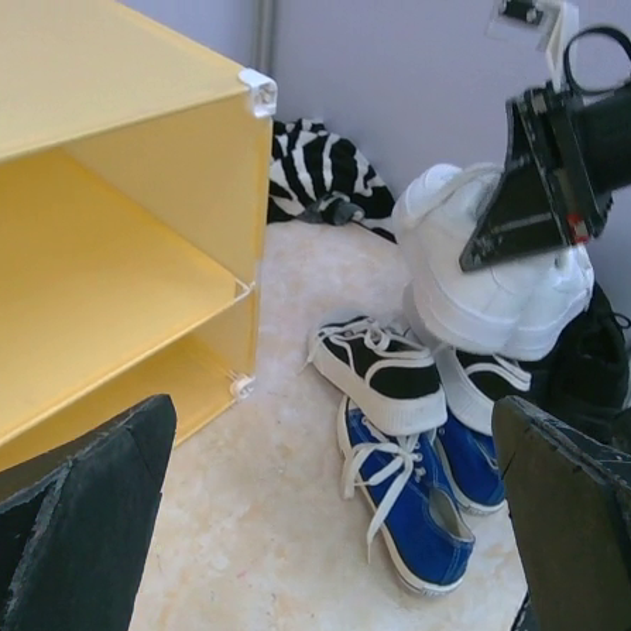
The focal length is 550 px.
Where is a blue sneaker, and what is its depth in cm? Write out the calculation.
Location: (397, 472)
Edge pixels: (359, 408), (442, 594)
Size in the image = √((442 − 359)² + (594 − 408)²) = 204 px
True size ≈ 20.4 cm
Depth = focal length × true size / size in the image = 550 × 20.4 / 204 = 55.0 cm
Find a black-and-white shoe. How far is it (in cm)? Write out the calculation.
Location: (377, 366)
Edge pixels: (354, 402), (414, 340)
Size in the image = √((414 − 354)² + (402 − 340)²) = 86 px
True size ≈ 9.1 cm
Depth = focal length × true size / size in the image = 550 × 9.1 / 86 = 58.2 cm
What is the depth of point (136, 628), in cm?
45.5
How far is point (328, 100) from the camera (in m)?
0.91
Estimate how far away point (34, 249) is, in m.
0.52
